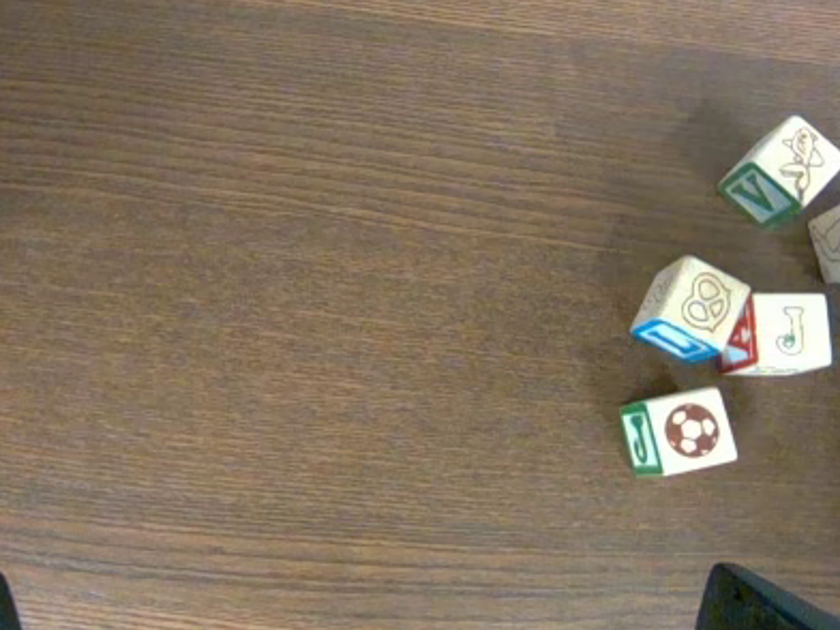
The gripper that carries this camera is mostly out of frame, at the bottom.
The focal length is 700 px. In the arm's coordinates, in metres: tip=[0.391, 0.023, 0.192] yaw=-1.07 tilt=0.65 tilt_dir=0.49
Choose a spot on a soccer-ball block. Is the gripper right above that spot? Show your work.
Soccer-ball block: pixel (678, 433)
Going straight down, the gripper lands at: (356, 533)
Error right in the picture ~ 0.125 m
Error up in the picture ~ 0.041 m
Picture right, in the arm's axes = (cos(yaw), sin(yaw)) = (cos(-1.07), sin(-1.07)) = (0.480, -0.877)
Picture up, in the arm's axes = (-sin(yaw), cos(yaw)) = (0.877, 0.480)
Move = error right * picture right + error up * picture up = 0.125 * (0.480, -0.877) + 0.041 * (0.877, 0.480) = (0.096, -0.090) m
Target = tip + move = (0.391, 0.023) + (0.096, -0.090) = (0.487, -0.067) m
Length of the move = sqrt(0.096**2 + (-0.090)**2) = 0.132 m
Lined up (within 0.02 m)? 0.132 >= 0.02, so no
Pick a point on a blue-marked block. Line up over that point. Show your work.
Blue-marked block: pixel (654, 331)
Going straight down, the gripper lands at: (356, 533)
Error right in the picture ~ 0.124 m
Error up in the picture ~ 0.086 m
Picture right, in the arm's axes = (cos(yaw), sin(yaw)) = (cos(-1.07), sin(-1.07)) = (0.480, -0.877)
Picture up, in the arm's axes = (-sin(yaw), cos(yaw)) = (0.877, 0.480)
Move = error right * picture right + error up * picture up = 0.124 * (0.480, -0.877) + 0.086 * (0.877, 0.480) = (0.135, -0.067) m
Target = tip + move = (0.391, 0.023) + (0.135, -0.067) = (0.526, -0.044) m
Length of the move = sqrt(0.135**2 + (-0.067)**2) = 0.151 m
Lined up to begin with (within 0.02 m)? 0.151 >= 0.02, so no
